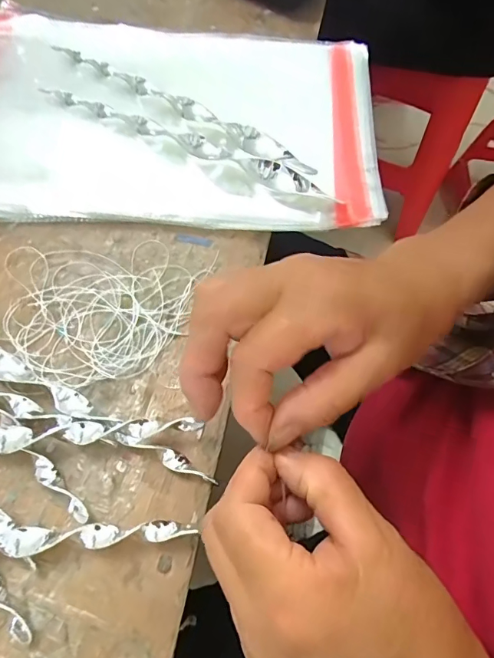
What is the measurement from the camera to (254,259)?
13.59 inches

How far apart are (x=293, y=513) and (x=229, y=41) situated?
464mm

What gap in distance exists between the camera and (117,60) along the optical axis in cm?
46.4

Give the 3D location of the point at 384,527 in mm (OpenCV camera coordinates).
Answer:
(55, 79, 173)

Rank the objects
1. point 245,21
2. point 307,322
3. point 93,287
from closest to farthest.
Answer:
point 307,322 < point 93,287 < point 245,21

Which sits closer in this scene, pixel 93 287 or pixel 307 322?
pixel 307 322

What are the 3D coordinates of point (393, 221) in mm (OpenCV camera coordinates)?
(438, -321, 1290)

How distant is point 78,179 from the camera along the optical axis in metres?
0.411

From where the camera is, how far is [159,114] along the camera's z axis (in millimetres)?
404

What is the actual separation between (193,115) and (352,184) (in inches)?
6.11

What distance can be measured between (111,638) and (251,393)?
0.548 ft

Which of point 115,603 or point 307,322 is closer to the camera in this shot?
point 307,322

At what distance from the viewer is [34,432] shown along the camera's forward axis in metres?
0.265

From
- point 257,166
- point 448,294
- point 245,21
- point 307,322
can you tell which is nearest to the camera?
point 307,322

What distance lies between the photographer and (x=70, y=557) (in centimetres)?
24.8

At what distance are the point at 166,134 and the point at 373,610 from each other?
365 mm

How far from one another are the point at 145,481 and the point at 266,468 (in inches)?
4.58

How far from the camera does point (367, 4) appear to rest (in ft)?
2.781

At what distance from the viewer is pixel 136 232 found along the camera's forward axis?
0.350 metres

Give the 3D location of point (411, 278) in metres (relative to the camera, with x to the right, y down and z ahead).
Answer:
(0.073, -0.022, 0.192)

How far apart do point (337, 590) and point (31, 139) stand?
44.0 centimetres

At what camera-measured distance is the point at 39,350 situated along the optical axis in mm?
301

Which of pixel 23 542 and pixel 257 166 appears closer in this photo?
pixel 23 542
